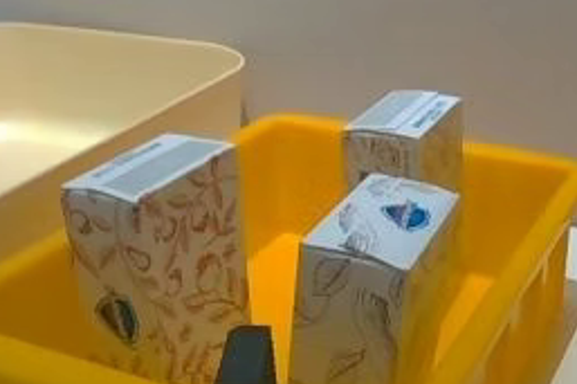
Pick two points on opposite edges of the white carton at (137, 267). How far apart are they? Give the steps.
Real span ≈ 6.6 cm
Edges: (78, 273), (243, 258)
Span in the image = √((243 − 78)² + (273 − 258)²) = 166 px
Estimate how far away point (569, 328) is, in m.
0.424
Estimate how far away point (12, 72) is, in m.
0.633
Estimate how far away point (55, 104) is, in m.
0.634
